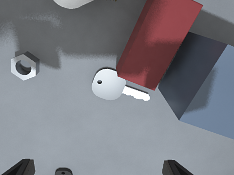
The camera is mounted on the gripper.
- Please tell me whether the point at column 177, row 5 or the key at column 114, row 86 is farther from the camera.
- the key at column 114, row 86
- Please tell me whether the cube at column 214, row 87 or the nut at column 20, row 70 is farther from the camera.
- the nut
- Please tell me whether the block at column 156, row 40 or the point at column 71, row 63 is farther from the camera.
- the point at column 71, row 63
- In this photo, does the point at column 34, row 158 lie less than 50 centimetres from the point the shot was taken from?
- yes
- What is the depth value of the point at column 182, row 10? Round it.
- about 13 centimetres
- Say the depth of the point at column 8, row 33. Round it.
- about 15 centimetres
